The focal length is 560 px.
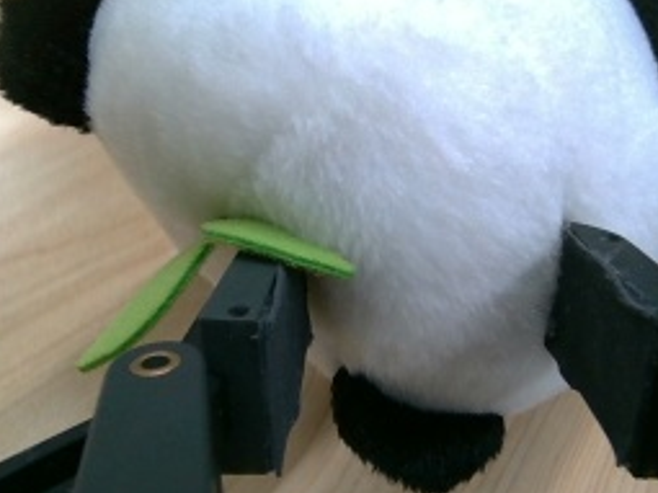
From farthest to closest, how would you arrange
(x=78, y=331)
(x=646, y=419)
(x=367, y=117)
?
(x=78, y=331)
(x=367, y=117)
(x=646, y=419)

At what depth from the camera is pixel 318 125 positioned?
0.102 meters

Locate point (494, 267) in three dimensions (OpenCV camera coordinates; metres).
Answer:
(0.032, 0.004, 0.105)

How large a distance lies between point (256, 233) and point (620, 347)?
0.212 feet

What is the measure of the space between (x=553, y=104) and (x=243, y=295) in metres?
0.069

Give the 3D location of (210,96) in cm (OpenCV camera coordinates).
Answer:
(-2.2, -2.8, 10.6)

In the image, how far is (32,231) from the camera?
0.203 m

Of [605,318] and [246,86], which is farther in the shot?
[246,86]

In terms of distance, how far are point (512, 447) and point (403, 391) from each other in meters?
0.090

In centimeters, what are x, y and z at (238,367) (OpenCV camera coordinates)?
(-1.2, 1.6, 7.4)

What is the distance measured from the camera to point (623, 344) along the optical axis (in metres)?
0.073

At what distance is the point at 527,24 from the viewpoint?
10.4cm

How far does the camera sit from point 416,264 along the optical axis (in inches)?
4.11

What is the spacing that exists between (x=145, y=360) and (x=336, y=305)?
0.155ft

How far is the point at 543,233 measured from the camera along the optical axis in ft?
0.341

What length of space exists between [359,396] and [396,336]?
19 millimetres

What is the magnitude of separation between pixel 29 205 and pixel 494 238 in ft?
0.572

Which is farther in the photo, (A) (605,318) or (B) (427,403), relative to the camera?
(B) (427,403)

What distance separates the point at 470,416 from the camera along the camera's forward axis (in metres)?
0.119

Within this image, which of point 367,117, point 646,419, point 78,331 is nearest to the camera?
point 646,419

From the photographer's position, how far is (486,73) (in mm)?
101

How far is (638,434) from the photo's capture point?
0.069 meters

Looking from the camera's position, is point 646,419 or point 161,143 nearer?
point 646,419
